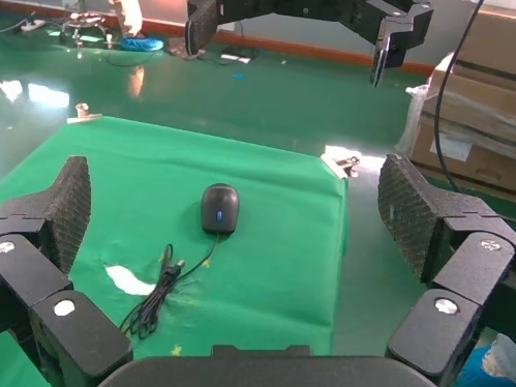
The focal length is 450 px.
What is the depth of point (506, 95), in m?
1.728
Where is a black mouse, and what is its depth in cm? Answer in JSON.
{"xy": [219, 207], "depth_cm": 69.0}
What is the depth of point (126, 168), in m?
0.828
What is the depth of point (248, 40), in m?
3.477
